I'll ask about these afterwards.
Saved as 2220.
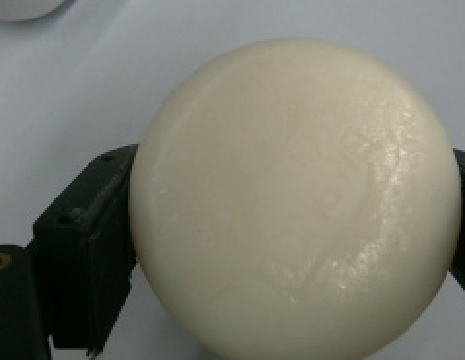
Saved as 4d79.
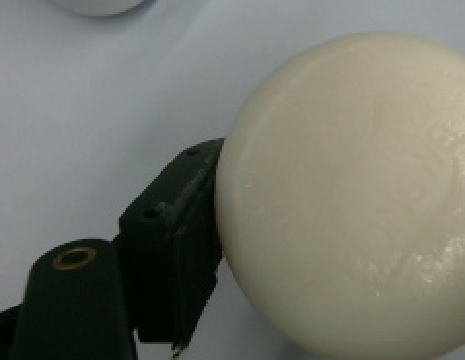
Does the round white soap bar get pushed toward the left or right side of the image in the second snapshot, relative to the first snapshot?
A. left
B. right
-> B.
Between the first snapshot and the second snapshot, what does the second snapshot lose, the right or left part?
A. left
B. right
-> B.
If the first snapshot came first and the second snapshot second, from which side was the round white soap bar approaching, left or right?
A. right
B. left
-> B.
